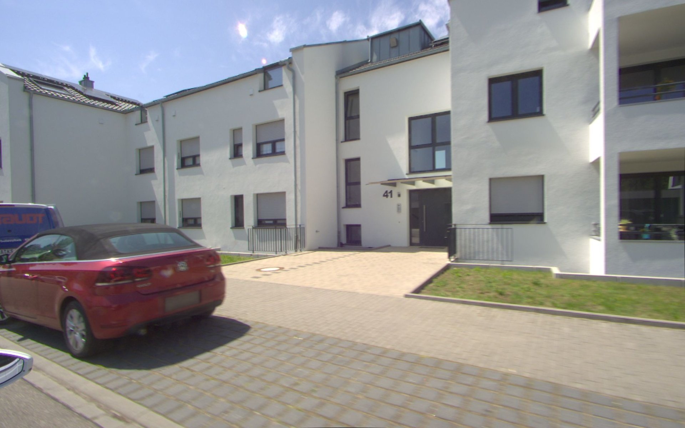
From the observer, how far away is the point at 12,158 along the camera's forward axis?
52.0 ft

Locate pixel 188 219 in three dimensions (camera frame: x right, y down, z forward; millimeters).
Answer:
(-8064, -29, 18253)

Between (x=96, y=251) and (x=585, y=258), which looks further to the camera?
(x=585, y=258)

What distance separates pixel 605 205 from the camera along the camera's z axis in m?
7.87

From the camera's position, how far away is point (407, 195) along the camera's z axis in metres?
14.2

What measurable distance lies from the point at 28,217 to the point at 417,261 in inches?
373

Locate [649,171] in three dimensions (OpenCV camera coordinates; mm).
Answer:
(8273, -1286, 9447)

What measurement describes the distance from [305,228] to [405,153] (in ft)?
16.1

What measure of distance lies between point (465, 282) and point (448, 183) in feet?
21.7

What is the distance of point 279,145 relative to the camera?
14.7 meters

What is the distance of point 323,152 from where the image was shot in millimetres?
14594

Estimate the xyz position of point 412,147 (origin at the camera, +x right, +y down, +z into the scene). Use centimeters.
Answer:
(282, -285, 1419)

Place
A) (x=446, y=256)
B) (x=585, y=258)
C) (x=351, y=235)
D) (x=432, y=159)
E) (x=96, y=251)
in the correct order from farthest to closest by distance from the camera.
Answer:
(x=351, y=235), (x=432, y=159), (x=446, y=256), (x=585, y=258), (x=96, y=251)

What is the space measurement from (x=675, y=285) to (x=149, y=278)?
892 cm

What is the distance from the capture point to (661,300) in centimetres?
563

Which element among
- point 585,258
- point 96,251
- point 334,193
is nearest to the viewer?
point 96,251

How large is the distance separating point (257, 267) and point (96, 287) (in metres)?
6.12

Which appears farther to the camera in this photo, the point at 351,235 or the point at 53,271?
the point at 351,235

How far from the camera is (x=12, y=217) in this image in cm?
747

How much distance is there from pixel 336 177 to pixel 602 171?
951 centimetres

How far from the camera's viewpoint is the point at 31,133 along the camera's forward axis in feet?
53.7

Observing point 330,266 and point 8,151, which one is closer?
point 330,266

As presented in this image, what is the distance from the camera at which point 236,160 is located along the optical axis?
50.9 feet
